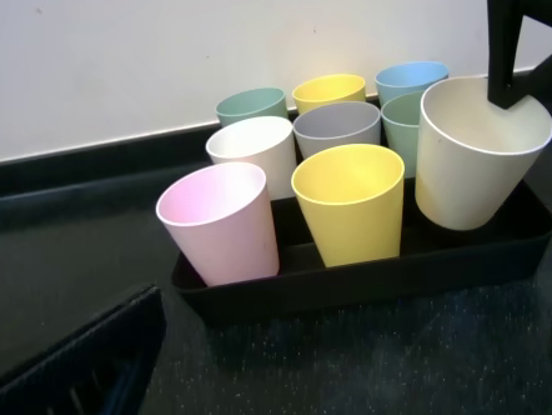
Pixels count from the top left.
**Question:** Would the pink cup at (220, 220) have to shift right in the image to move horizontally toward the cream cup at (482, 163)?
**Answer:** yes

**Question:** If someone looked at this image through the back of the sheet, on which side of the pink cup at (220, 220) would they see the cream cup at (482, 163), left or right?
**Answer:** left

